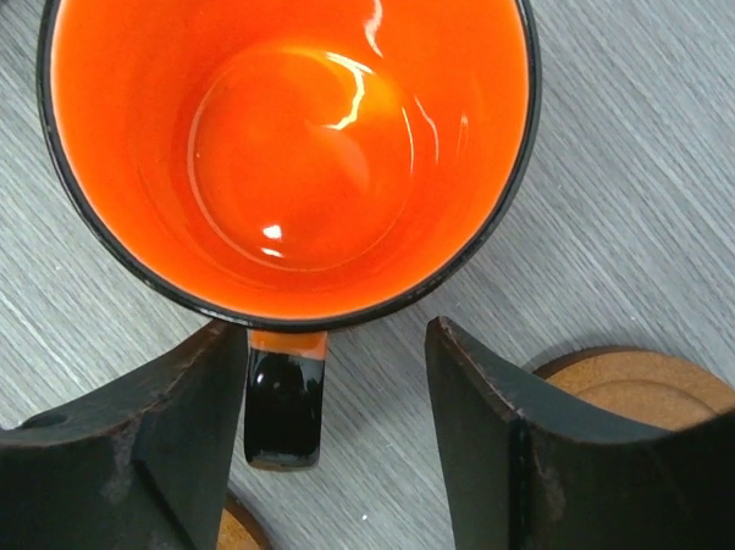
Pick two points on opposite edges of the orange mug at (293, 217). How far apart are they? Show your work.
True size: about 7.0 cm
Opposite edges: (82, 217), (499, 217)
Size in pixels = 499 - 82 = 417 px
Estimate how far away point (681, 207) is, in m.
0.193
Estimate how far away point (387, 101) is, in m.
0.154
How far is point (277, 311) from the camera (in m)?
0.093
